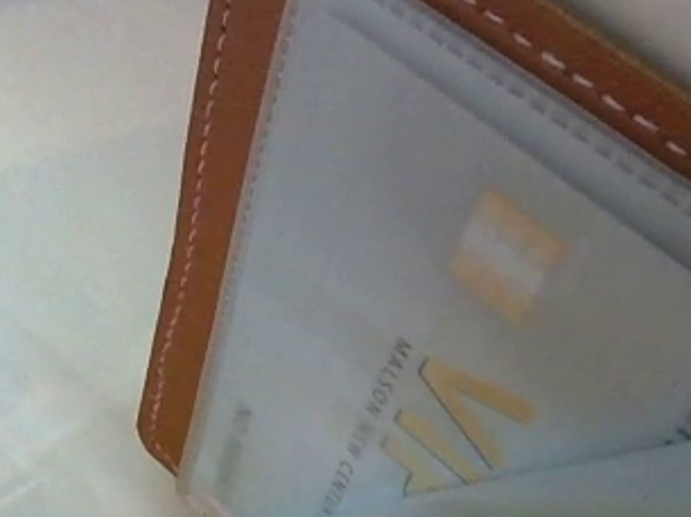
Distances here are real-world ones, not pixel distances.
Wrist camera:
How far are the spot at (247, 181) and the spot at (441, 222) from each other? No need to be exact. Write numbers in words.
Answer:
Three centimetres.
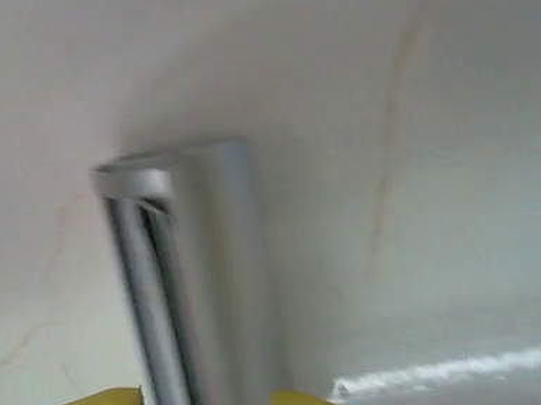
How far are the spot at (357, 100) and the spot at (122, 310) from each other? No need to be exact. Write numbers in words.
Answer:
Ten centimetres.
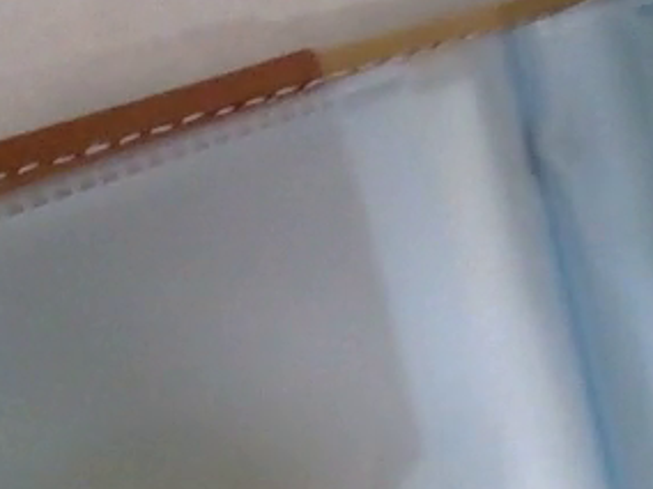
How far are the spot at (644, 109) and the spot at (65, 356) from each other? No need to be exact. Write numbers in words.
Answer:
Six centimetres.
